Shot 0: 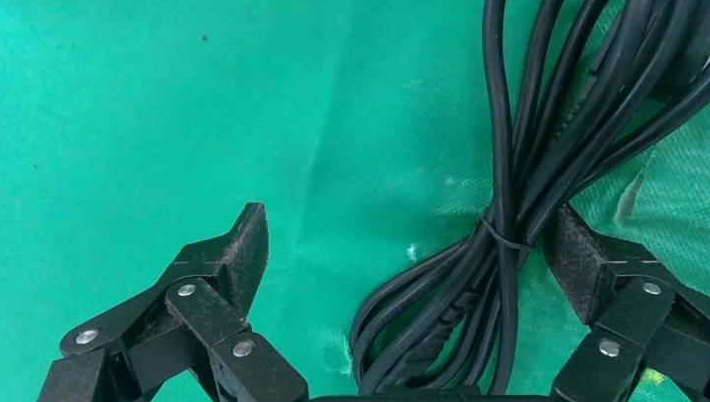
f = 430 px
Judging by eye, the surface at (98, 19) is 8 inches from the camera.
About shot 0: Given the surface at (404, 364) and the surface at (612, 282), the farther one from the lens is the surface at (404, 364).
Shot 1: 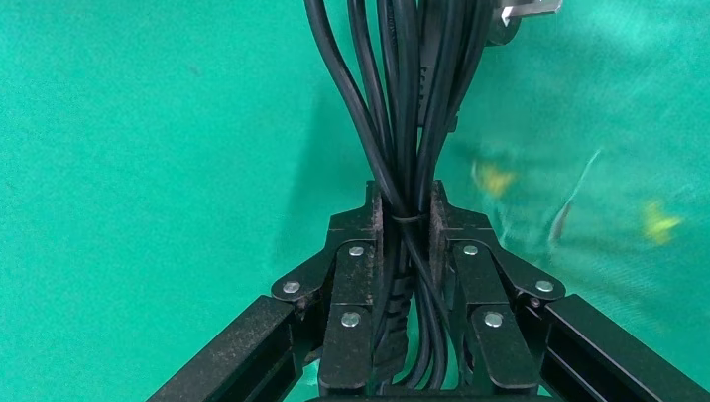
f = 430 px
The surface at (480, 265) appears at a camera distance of 4 inches.
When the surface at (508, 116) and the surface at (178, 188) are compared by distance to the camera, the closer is the surface at (508, 116).
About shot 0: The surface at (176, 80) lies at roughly 8 inches from the camera.
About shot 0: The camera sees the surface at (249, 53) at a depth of 7 inches.
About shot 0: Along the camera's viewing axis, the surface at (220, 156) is 8 inches out.
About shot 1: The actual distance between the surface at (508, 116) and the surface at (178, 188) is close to 7 inches.
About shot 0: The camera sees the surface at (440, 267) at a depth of 6 inches.
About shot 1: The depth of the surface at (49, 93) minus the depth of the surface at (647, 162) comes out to 4 inches.
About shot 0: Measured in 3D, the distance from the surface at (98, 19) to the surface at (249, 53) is 4 inches.
